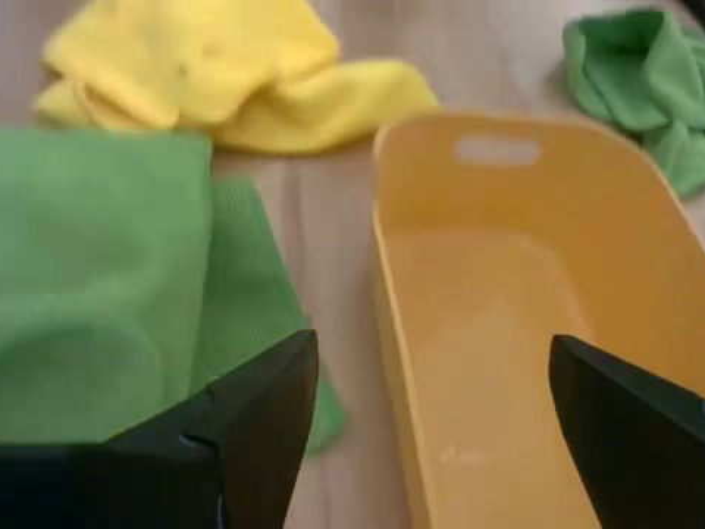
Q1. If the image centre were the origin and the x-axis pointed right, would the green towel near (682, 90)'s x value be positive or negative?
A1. positive

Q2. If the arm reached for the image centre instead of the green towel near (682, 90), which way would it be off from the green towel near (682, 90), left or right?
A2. left

